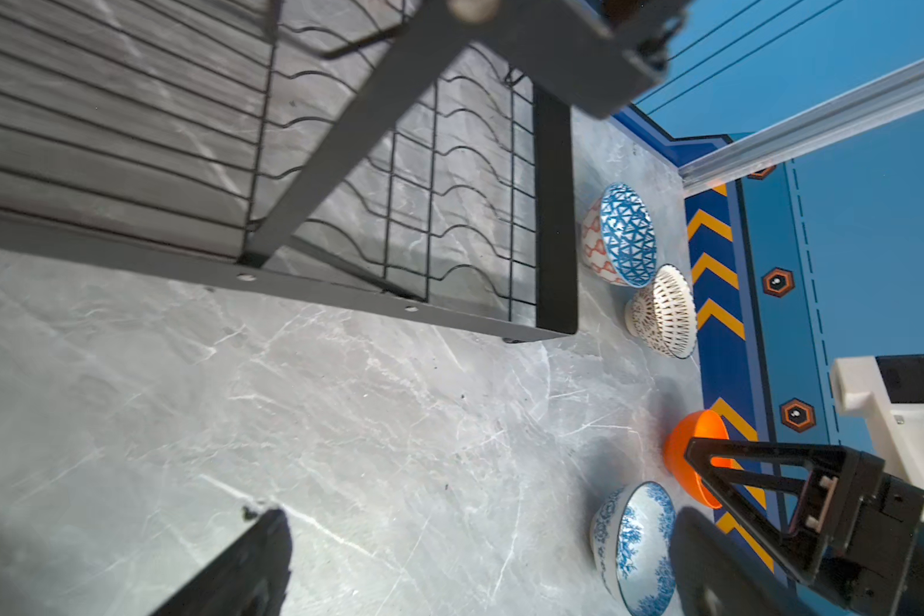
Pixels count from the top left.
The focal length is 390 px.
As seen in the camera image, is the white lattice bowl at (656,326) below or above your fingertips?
Above.
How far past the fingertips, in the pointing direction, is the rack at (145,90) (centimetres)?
Approximately 20.6 centimetres.
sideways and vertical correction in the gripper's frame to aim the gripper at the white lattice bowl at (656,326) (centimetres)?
Right 20.9 centimetres, down 14.0 centimetres.
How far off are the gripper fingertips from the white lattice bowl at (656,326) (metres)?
Approximately 0.423 metres.
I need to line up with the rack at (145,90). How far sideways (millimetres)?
Left 199 millimetres.
